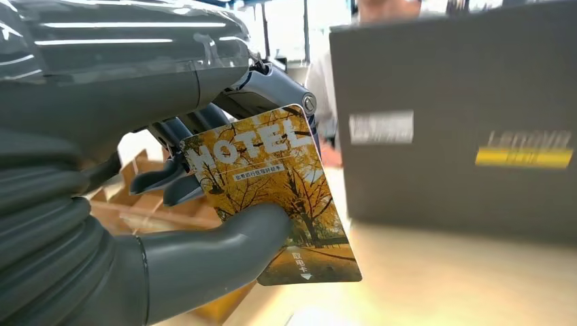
Q: How far off is pixel <114, 213> from whoever took this picture?
A: Around 0.303 m.
